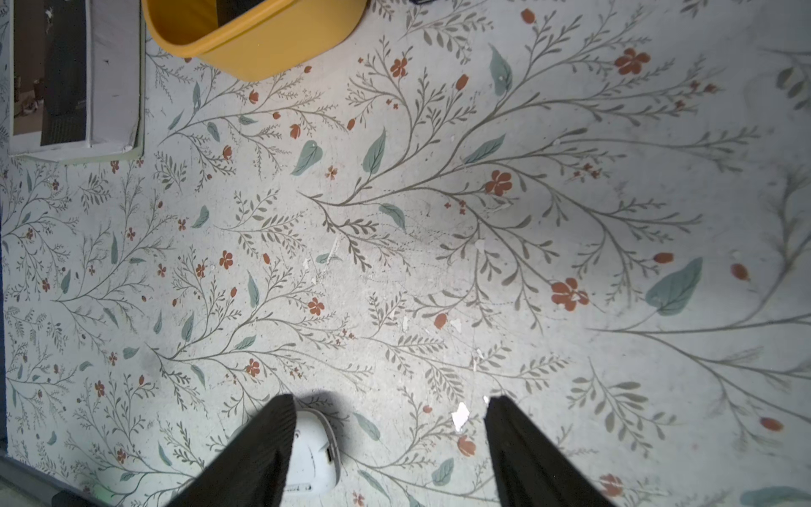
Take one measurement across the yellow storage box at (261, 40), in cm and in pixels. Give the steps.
True span ≈ 13.0 cm
Edges: (155, 40), (341, 40)
Apparent span = 341 - 155 = 186 px
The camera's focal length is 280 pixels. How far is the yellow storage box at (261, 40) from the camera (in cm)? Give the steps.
Distance = focal length × true span / apparent span = 280 × 13.0 / 186 = 19.6 cm
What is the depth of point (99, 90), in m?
0.272
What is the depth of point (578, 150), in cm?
17.1
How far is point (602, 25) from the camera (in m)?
0.166
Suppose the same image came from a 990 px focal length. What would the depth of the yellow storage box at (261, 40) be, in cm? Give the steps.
Distance = focal length × true span / apparent span = 990 × 13.0 / 186 = 69.2 cm
